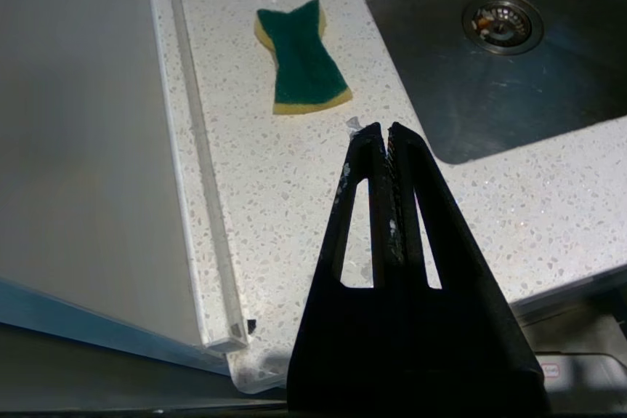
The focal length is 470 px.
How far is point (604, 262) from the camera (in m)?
0.30
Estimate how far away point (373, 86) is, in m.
0.38
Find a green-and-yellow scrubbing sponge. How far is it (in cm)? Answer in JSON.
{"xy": [310, 89], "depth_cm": 36.3}
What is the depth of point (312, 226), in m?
0.32
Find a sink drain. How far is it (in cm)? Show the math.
Pixel: (504, 27)
Endpoints: (462, 24), (542, 24)
Apparent span = 542 − 462 = 80 px
Actual span ≈ 11.8 cm
Distance from the camera = focal length × actual span ÷ apparent span = 470 × 11.8 ÷ 80 = 69.3 cm
